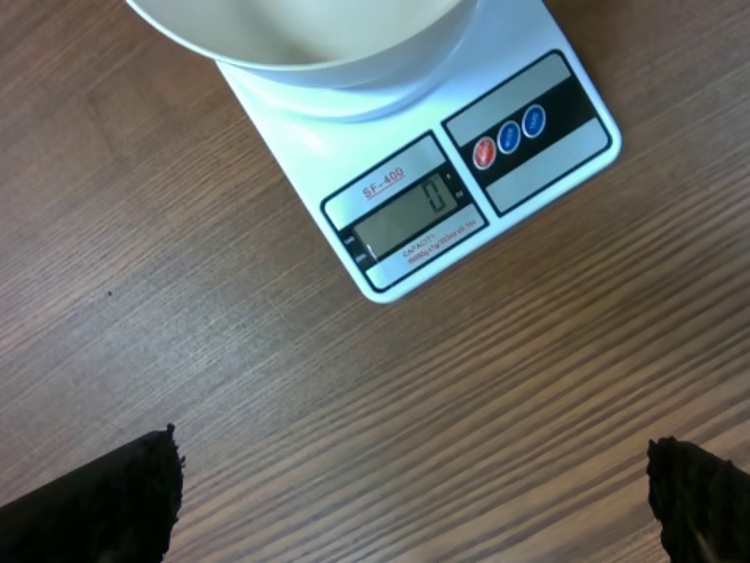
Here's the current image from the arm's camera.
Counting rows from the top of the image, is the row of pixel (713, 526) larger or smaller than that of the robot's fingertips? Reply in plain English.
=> The row number is larger for pixel (713, 526).
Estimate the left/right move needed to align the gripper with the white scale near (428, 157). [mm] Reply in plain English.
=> Close to 1 mm right.
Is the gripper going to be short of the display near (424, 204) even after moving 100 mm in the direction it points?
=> yes
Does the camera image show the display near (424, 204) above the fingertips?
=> Yes.
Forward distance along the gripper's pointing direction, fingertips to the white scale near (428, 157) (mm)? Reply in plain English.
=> Approximately 184 mm.
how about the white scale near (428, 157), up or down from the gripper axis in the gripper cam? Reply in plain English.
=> In the picture, up.
